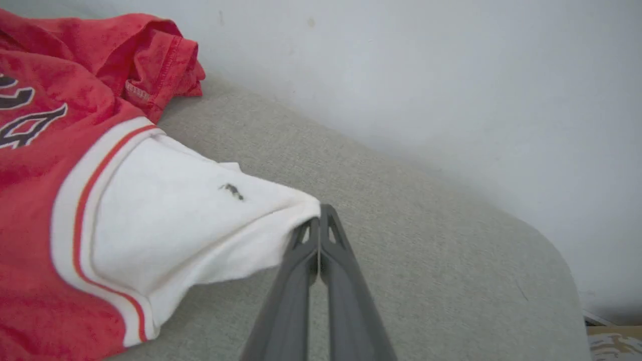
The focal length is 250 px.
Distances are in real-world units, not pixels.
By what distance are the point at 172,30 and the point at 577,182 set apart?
1.739ft

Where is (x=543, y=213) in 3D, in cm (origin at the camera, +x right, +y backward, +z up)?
(37.8, -40.1, -5.6)

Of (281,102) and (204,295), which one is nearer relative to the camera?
(204,295)

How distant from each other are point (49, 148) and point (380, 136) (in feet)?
1.22

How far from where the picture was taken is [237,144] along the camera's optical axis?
0.23 m

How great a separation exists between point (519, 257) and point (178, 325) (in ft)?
1.13

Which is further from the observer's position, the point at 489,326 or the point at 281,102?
the point at 281,102

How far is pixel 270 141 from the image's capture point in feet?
0.82

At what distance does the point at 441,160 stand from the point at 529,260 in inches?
6.96

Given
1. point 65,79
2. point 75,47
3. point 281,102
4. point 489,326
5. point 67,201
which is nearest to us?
point 67,201

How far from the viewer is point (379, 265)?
0.694ft

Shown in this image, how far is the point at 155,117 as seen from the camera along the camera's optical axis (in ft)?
0.68

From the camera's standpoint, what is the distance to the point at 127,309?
0.12 meters

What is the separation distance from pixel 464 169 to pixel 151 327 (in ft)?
1.40

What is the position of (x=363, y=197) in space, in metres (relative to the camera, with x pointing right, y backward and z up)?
(0.045, -0.248, -0.018)

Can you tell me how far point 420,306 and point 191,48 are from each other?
30.3cm

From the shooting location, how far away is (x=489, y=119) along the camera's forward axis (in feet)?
1.03

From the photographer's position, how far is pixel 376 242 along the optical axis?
0.22 m

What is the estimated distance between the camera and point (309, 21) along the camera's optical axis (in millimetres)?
300

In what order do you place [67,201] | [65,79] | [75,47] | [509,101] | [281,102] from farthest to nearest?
[281,102] → [509,101] → [75,47] → [65,79] → [67,201]

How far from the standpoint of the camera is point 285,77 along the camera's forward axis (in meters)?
0.38

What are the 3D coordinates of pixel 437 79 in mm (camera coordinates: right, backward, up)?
(145, -299, 122)
